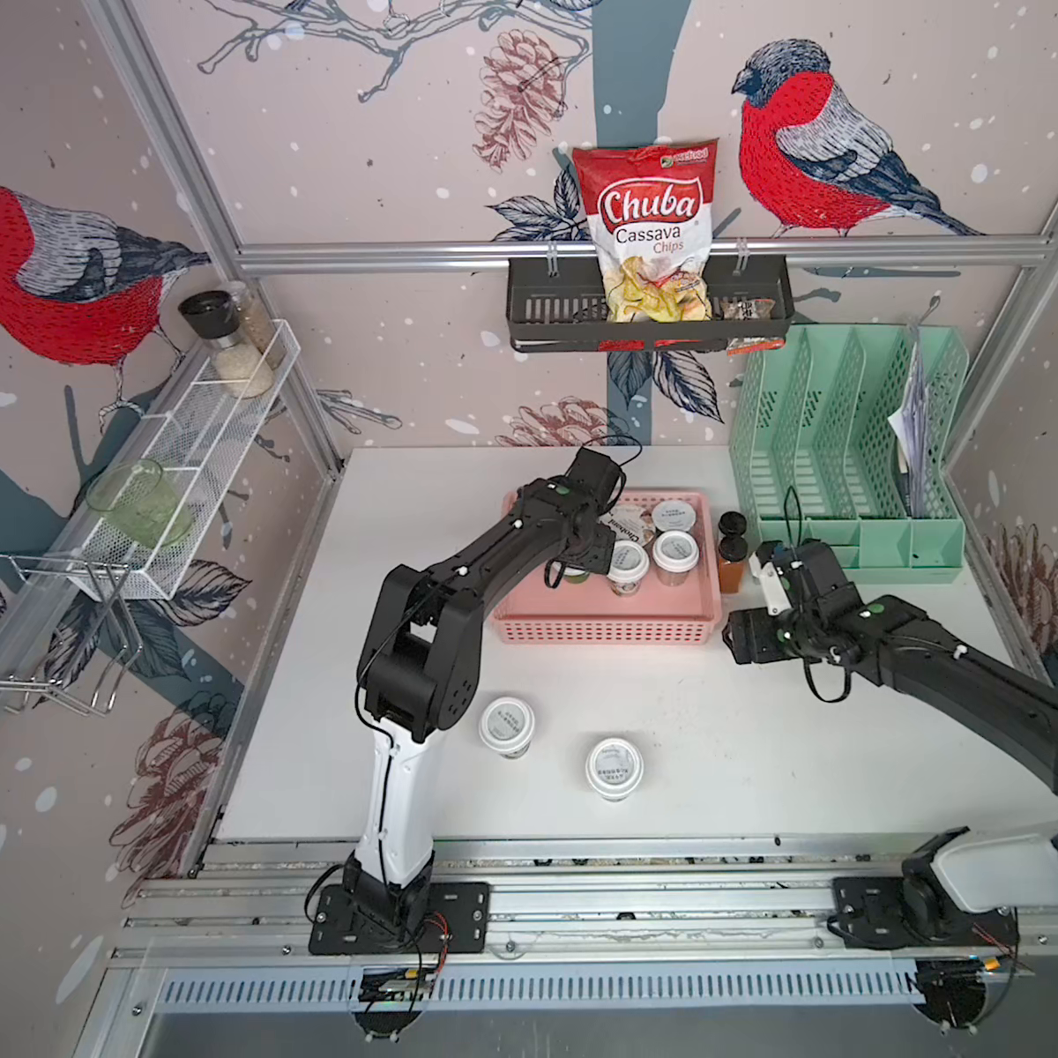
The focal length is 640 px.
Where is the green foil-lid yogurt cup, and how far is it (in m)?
(670, 516), 1.063 m
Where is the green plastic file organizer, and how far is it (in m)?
(835, 434), 1.141 m
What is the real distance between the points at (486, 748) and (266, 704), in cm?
35.9
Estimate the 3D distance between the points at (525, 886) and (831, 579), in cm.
53.1
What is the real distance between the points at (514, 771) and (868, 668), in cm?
49.1
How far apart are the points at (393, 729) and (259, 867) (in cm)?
43.6
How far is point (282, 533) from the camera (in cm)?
114.5
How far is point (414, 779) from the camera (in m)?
0.590
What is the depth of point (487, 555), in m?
0.611
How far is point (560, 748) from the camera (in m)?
0.877
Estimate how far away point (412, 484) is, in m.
1.219
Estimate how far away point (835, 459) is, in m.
1.125
